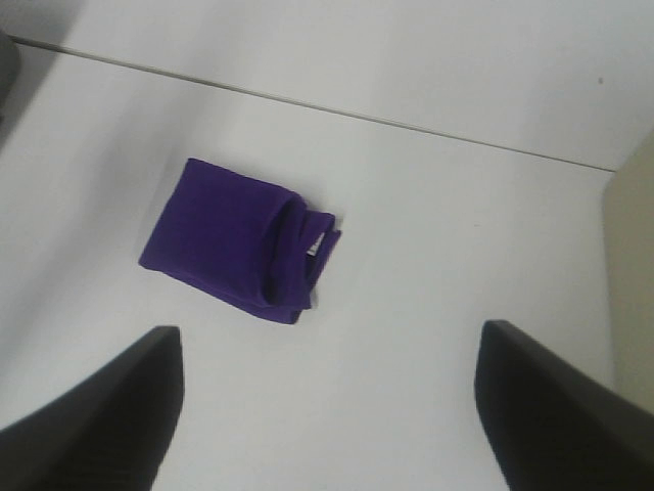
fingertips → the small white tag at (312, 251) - 373mm
